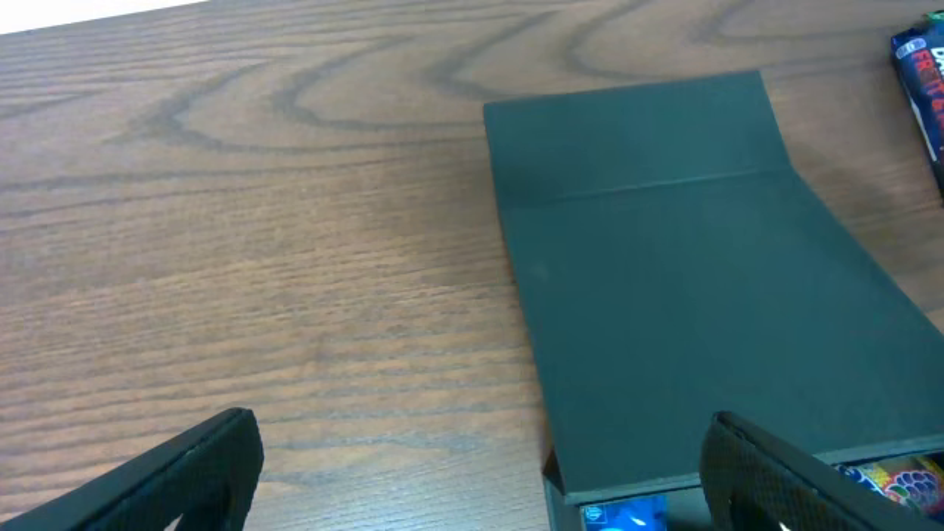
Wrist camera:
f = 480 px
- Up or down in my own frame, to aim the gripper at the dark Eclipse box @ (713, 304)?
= down
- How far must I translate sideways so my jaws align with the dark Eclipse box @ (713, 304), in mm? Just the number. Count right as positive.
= 126
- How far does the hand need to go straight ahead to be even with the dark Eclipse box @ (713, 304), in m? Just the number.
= 0.148
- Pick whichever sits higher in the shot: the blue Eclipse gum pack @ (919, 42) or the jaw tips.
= the blue Eclipse gum pack @ (919, 42)
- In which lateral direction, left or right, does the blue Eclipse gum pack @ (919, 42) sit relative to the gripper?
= right
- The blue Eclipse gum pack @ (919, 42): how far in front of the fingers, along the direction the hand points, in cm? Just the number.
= 29.3
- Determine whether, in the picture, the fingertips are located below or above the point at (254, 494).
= above
